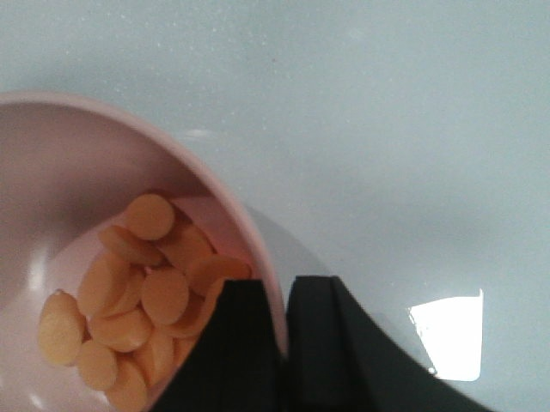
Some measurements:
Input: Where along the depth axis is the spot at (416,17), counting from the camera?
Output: 153 millimeters.
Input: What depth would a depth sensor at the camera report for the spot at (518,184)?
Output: 151 millimeters.
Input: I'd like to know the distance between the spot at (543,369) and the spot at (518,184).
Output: 67 millimeters.
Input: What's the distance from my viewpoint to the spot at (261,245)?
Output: 159 millimeters.
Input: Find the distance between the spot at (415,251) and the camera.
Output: 157 millimeters.
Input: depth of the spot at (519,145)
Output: 150 millimeters.
